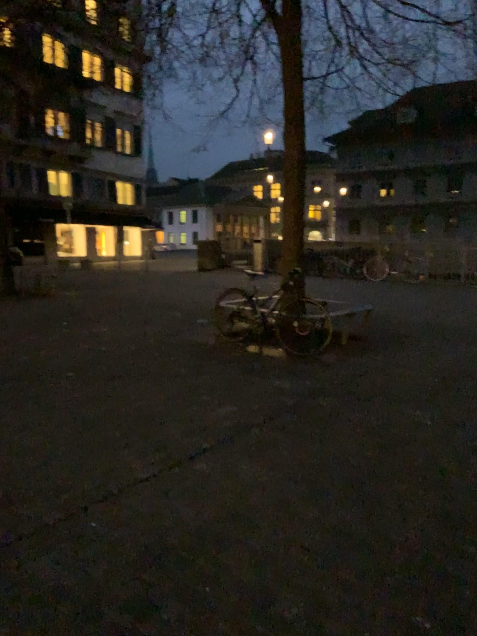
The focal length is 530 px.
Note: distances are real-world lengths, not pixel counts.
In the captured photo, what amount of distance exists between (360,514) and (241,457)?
879 mm

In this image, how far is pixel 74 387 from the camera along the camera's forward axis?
181 inches

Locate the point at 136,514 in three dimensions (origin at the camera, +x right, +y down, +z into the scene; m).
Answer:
(-0.48, 0.98, 2.54)

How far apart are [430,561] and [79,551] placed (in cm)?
147

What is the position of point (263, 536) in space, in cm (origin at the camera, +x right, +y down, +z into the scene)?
(12, 101, 238)

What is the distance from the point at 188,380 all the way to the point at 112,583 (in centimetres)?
289

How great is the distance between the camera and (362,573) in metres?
2.13

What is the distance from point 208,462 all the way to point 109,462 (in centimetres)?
58

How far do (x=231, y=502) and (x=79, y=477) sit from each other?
869 mm

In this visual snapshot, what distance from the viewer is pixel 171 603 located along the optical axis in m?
1.91

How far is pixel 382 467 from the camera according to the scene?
3141 millimetres

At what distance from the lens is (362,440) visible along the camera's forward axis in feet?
11.7

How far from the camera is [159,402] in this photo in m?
4.25

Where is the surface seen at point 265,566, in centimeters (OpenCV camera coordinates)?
(12, 104, 216)

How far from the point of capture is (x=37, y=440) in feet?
11.2

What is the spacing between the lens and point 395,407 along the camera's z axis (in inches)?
166

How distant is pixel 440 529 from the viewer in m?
2.49
